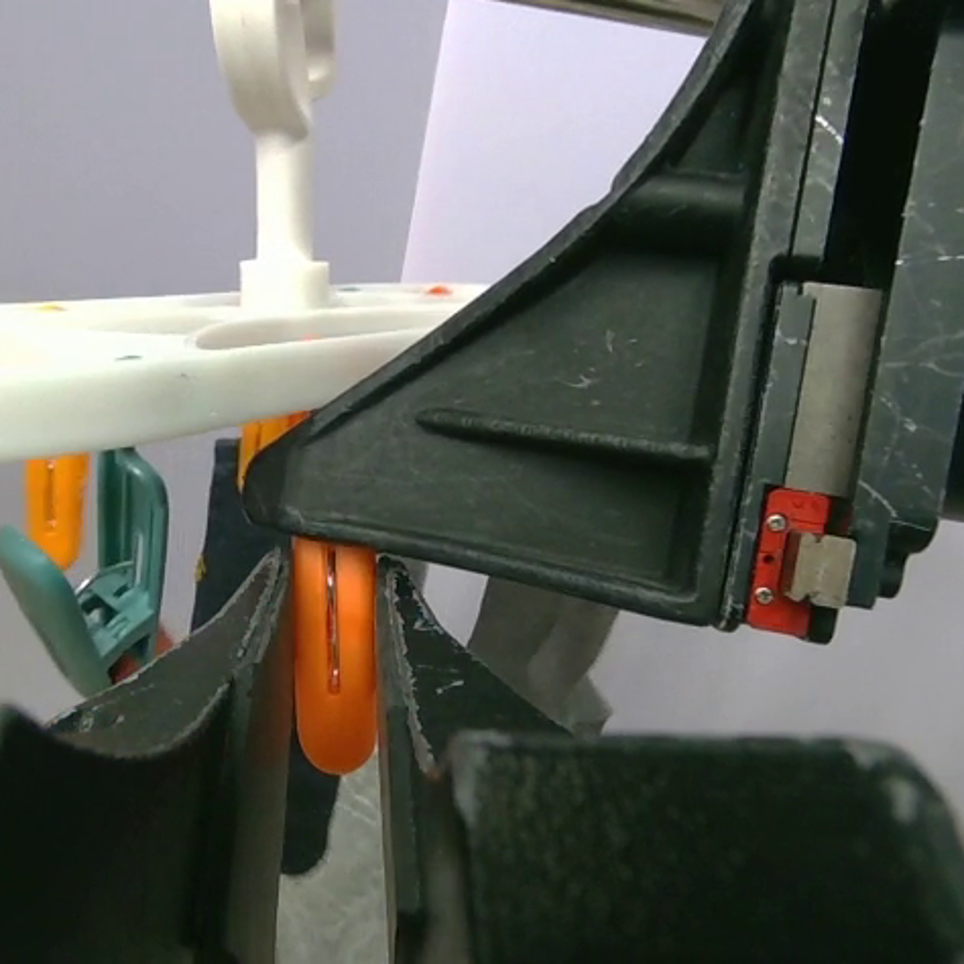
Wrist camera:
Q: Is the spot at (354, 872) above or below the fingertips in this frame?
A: Below.
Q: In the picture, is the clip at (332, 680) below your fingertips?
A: Yes.
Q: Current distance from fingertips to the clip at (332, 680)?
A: About 1.9 cm.
